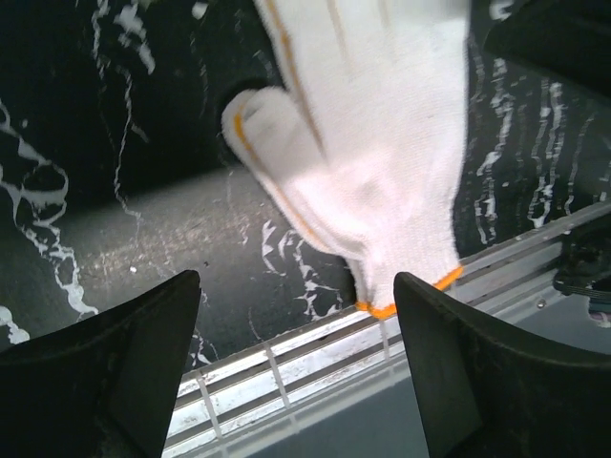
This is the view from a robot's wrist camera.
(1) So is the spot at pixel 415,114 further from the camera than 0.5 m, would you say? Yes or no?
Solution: No.
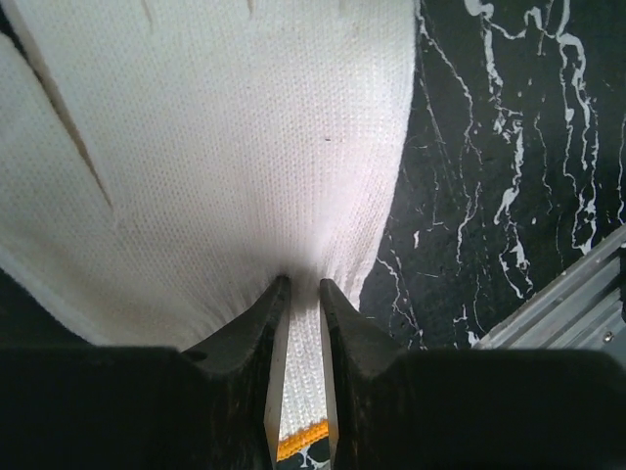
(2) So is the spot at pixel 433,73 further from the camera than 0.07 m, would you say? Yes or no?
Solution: Yes.
